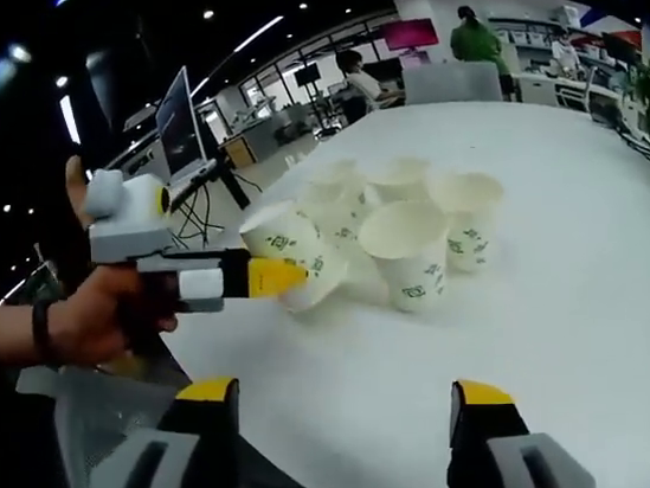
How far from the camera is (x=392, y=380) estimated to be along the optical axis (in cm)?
17.2

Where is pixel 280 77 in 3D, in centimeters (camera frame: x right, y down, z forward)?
(-99.1, -347.3, 426.4)

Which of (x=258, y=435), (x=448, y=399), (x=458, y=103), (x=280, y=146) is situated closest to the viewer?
(x=448, y=399)

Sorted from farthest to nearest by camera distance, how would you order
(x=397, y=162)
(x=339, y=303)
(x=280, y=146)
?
(x=280, y=146), (x=397, y=162), (x=339, y=303)

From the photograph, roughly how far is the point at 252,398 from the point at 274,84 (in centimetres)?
557.5

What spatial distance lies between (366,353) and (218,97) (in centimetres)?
599.0

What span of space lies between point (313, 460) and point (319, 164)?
65.6 centimetres

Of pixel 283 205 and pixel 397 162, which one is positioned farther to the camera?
pixel 397 162

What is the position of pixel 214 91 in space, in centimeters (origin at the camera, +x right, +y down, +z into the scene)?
(-249.5, -342.0, 438.2)

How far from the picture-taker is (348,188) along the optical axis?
282 millimetres

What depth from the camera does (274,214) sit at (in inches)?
7.82

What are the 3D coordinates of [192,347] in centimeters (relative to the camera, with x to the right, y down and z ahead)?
(-19.1, 14.1, 29.3)

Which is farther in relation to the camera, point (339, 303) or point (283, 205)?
point (339, 303)

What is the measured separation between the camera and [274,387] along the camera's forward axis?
20.6 cm

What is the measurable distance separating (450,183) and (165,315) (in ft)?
0.942

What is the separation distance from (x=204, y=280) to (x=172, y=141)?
1.990ft

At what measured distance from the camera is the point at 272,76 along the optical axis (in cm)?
429.9

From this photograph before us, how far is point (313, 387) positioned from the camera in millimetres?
193

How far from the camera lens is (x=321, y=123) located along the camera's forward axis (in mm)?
4119

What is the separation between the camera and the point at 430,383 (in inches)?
6.19

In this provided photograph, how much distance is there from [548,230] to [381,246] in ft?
0.744

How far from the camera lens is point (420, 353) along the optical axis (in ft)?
0.592

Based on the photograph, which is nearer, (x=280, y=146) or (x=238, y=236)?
(x=238, y=236)
